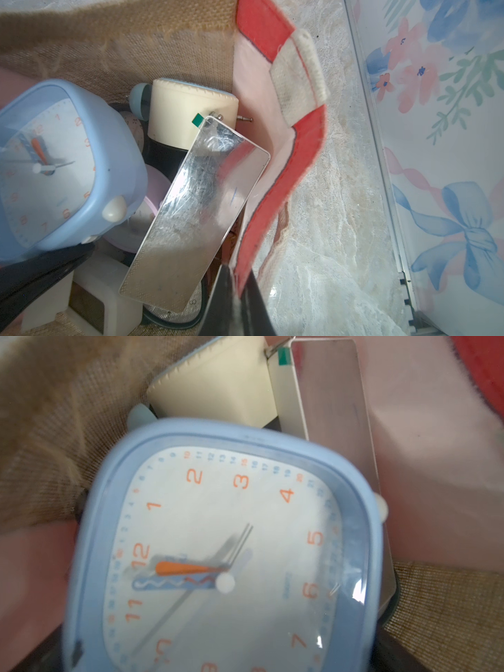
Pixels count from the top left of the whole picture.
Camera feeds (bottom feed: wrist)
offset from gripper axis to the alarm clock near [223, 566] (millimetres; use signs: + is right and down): -1, -28
